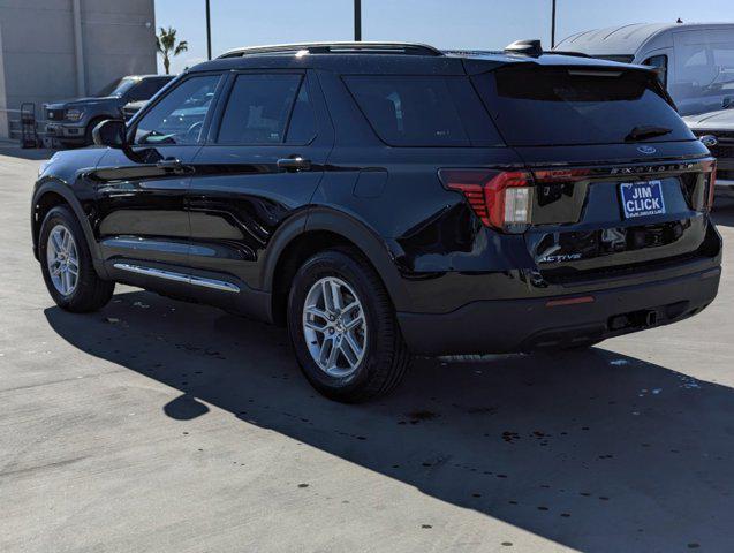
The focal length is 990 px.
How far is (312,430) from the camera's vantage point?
4.50 metres

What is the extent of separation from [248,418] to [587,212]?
183 cm

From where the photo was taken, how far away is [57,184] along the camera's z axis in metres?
6.70

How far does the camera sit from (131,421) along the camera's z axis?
461 cm

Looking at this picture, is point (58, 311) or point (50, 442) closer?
point (50, 442)

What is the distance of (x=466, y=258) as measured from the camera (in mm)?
4227

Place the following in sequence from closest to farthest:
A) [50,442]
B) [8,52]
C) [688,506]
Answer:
[688,506] → [50,442] → [8,52]

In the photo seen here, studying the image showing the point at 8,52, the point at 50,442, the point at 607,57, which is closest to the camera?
the point at 50,442

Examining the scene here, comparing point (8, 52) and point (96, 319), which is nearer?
point (96, 319)

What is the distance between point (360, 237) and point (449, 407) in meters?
0.99

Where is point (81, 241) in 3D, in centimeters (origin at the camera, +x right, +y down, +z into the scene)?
(-191, -23, 659)

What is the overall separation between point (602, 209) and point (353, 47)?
1610 mm

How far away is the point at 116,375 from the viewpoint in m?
5.37

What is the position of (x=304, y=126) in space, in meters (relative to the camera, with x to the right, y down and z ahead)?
(-0.32, -0.76, 5.01)

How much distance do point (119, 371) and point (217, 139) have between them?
1.39 metres

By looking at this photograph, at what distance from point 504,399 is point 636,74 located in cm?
174

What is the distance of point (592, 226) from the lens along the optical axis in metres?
4.32

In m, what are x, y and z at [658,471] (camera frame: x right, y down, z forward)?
(1.18, 0.79, 3.99)

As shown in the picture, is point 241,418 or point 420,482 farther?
point 241,418

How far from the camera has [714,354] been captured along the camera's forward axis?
5.82 m

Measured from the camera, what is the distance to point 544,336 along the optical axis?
4270 mm

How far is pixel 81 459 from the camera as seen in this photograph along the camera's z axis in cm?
412

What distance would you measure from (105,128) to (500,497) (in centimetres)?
366
